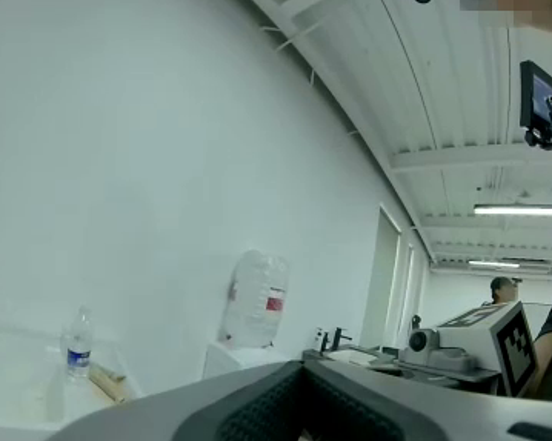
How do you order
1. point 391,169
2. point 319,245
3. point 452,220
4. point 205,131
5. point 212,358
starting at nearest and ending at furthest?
1. point 212,358
2. point 205,131
3. point 319,245
4. point 391,169
5. point 452,220

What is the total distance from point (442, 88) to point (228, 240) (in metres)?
2.018

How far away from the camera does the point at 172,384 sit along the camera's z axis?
0.865 metres

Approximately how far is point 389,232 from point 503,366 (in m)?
3.306

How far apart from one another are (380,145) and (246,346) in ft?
7.371

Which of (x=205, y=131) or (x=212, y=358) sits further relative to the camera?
(x=205, y=131)

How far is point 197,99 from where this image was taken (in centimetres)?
107.0

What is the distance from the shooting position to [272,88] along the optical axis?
143.0 centimetres

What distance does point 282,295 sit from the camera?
1047mm

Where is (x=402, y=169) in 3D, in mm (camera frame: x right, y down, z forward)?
(1405, -605, 2386)

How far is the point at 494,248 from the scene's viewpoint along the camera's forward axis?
3.184 meters

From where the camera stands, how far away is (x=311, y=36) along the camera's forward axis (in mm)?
1449

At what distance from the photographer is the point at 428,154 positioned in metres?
2.176

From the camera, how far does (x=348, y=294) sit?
1975mm

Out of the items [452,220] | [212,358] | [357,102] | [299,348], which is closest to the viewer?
[212,358]

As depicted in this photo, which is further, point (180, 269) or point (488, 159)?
point (488, 159)

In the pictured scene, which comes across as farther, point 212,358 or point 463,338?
point 212,358

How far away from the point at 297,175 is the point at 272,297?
0.864 meters

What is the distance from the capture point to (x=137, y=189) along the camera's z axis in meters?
0.875

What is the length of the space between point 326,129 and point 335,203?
2.030ft

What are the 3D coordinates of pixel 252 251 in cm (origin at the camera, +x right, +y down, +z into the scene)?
(-11.2, 14.7, 110.6)

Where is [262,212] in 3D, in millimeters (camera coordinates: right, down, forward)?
(-79, -44, 1320)

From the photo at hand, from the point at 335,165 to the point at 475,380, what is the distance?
194.4cm
